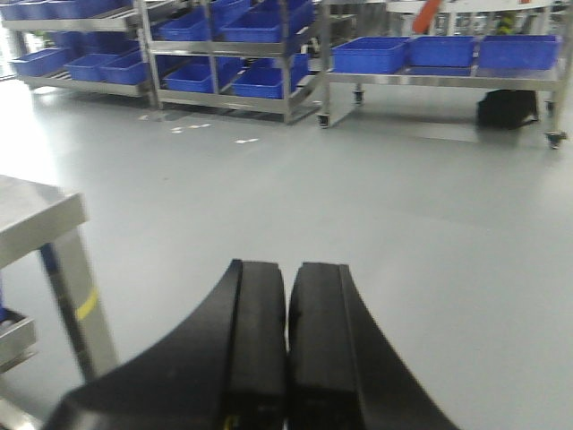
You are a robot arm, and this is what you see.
Compute the norm of the vector from the steel worktop seen at [36, 220] to point [121, 245]. Answer in feet. Leave out the unit.
4.8

From where the camera stands, is the steel worktop seen at [36, 220] or point [121, 245] closer?
steel worktop seen at [36, 220]

Please compare point [325, 163] and point [538, 398] and say which is nearer to the camera.
point [538, 398]

dist point [538, 398] to point [243, 55] (feet)? Leave out the unit.
8.7

I need to know if point [233, 30] is closer than 4 ft to the camera.
Nope.

More than 9 ft between the camera and point [475, 366]?
Nope.

Find the distance between point [522, 339] and the camera. Answer in feet. Leave out the unit.
4.2

